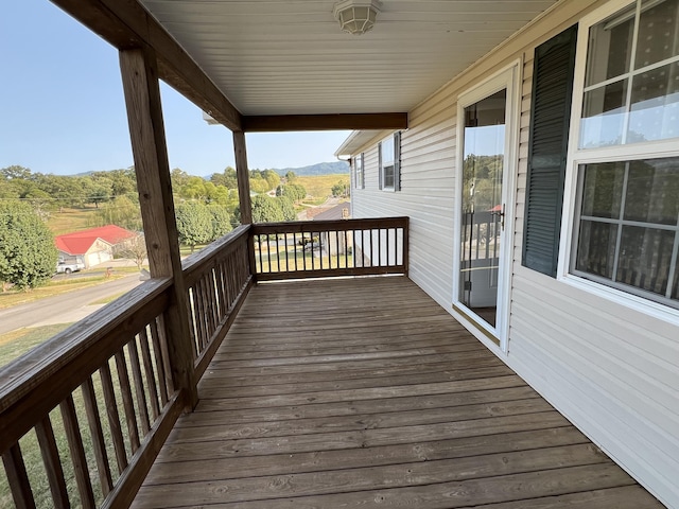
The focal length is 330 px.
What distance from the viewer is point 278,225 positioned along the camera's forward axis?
4.84 metres

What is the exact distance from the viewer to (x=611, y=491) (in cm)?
152

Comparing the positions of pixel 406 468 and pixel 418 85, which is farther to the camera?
pixel 418 85

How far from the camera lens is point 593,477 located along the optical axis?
1.59 metres

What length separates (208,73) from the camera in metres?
2.86

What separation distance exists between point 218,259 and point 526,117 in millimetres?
2806

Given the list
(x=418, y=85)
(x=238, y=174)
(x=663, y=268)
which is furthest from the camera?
(x=238, y=174)

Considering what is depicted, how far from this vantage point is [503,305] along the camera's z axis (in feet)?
8.61

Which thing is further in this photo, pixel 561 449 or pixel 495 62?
pixel 495 62

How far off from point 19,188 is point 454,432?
7.11 feet

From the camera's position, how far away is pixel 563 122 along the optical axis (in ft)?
6.25

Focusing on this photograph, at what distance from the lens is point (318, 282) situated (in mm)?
5027

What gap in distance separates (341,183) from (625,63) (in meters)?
13.4

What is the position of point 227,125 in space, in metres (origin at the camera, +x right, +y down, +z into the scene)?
(-1.37, -1.58, 4.09)

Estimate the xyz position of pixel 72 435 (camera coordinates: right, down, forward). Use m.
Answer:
(-0.99, 0.67, 1.24)

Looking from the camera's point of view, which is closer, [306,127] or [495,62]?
[495,62]

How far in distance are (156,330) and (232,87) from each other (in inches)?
96.5

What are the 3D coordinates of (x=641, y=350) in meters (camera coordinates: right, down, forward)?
(1.38, 0.44, 1.52)

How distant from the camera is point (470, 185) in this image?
10.8 feet

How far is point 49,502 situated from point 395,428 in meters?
1.82

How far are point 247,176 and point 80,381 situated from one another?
3806mm

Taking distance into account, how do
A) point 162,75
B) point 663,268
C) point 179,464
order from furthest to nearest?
point 162,75, point 179,464, point 663,268

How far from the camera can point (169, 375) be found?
6.73ft
